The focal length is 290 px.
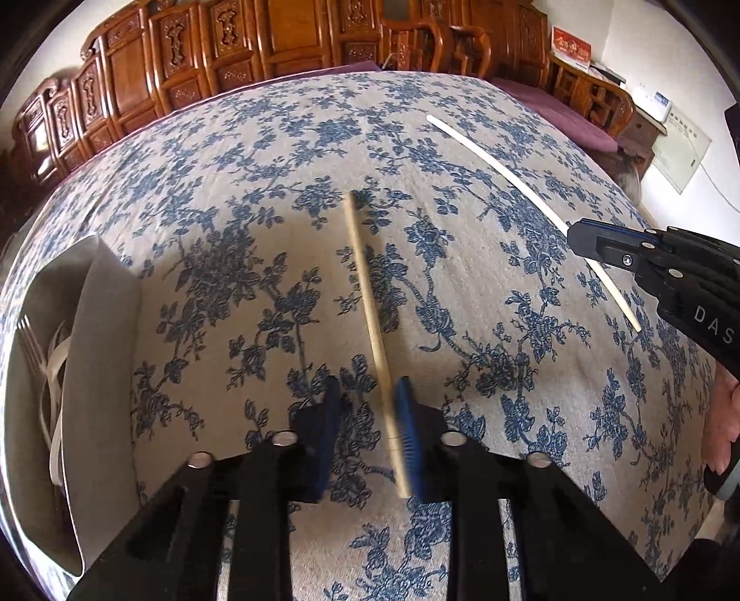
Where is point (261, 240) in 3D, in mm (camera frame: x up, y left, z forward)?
(49, 72, 175)

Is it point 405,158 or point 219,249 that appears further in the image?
point 405,158

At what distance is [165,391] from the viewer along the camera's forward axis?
0.125 m

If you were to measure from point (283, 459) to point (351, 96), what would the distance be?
424mm

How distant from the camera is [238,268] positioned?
6.48 inches

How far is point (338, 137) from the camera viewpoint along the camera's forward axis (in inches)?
9.65

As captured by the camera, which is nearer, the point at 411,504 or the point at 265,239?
the point at 411,504

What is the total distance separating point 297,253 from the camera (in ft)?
0.556

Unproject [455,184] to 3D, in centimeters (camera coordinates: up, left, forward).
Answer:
(10.5, -6.9, 20.6)

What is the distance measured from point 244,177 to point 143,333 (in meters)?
0.156

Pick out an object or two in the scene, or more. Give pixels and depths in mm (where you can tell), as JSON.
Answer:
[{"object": "red card", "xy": [571, 46]}, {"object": "blue-flowered cloth", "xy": [231, 241], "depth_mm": 177}]

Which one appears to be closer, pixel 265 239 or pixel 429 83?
pixel 265 239

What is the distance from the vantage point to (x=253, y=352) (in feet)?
0.454

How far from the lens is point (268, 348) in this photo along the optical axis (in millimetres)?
140

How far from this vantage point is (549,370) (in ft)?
0.437

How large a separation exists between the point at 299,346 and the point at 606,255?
0.539 feet

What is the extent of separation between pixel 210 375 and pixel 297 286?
6.9cm

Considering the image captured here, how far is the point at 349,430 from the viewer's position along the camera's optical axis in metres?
0.121
